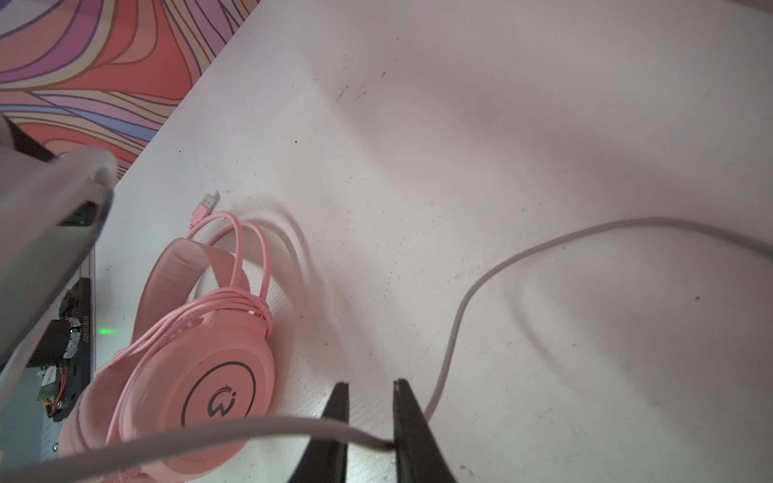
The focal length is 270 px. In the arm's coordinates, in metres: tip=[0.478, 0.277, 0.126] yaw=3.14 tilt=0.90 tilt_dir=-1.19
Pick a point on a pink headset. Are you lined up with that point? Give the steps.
Pink headset: at (191, 374)
Where the gripper would land if it went straight down: (434, 368)
Offset right in the picture ≈ -0.148 m
Offset up in the picture ≈ -0.002 m
Picture right, in the arm's axes = (cos(yaw), sin(yaw)) = (cos(3.14), sin(3.14)) = (-1.000, 0.002)
Picture up, in the arm's axes = (-sin(yaw), cos(yaw)) = (-0.002, -1.000)
Move = offset right · picture right + offset up · picture up = -0.148 · (-1.000, 0.002) + (-0.002) · (-0.002, -1.000) = (0.148, 0.002) m
New position = tip + move = (0.478, 0.277) + (0.148, 0.002) = (0.626, 0.279) m
Length of the move = √(0.148² + 0.002²) = 0.148 m
Lined up (within 0.02 m)? 0.148 ≥ 0.02, so no
